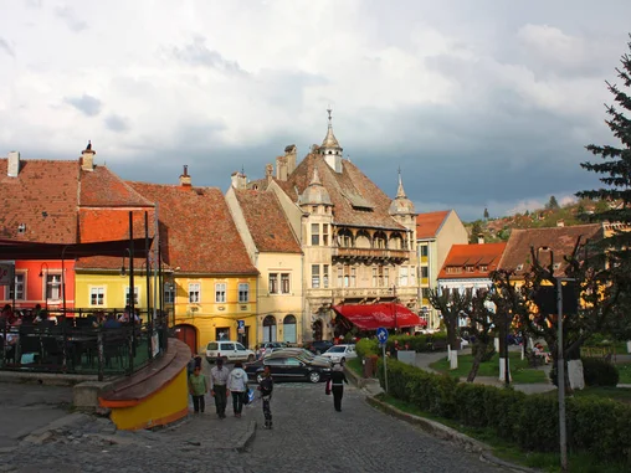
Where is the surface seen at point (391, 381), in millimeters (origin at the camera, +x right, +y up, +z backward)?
(2807, -5340, -25183)

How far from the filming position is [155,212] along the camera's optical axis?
4530 centimetres

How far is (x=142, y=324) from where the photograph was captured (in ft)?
60.6

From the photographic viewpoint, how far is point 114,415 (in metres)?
13.1

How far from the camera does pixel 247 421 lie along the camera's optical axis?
714 inches

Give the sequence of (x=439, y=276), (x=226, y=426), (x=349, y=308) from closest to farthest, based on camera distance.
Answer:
(x=226, y=426) < (x=349, y=308) < (x=439, y=276)

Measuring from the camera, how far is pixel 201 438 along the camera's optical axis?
14.3 meters

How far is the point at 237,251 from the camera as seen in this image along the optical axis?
54.4m

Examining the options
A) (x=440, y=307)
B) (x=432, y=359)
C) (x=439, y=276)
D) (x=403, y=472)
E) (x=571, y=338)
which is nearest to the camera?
(x=403, y=472)

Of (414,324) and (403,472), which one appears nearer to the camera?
(403,472)

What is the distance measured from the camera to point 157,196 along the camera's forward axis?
2130 inches

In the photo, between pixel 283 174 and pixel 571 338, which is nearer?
pixel 571 338

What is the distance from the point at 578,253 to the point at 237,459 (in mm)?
25020

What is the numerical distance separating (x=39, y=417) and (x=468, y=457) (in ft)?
28.4

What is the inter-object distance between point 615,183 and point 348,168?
47.8 metres

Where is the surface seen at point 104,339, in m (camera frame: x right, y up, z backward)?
(-4.45, -2.18, -14.52)

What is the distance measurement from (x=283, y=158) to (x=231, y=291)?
765 inches

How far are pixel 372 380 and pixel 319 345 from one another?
54.7 feet

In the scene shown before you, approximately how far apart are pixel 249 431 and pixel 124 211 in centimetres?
3231

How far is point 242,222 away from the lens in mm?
55826

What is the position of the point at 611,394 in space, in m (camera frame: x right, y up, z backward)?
(9.58, -5.10, -22.12)

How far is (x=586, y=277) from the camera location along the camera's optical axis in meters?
24.3

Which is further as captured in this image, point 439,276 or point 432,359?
point 439,276
